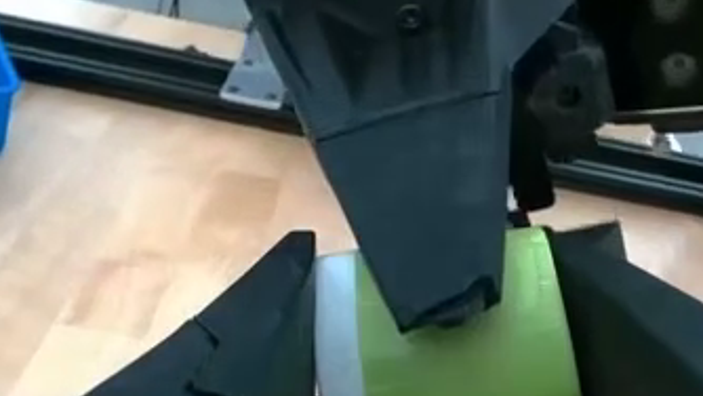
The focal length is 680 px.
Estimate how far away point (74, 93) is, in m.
0.545
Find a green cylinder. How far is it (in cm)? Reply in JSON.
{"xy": [451, 338], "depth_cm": 8.9}
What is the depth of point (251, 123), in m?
0.554
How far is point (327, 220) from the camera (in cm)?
47.0
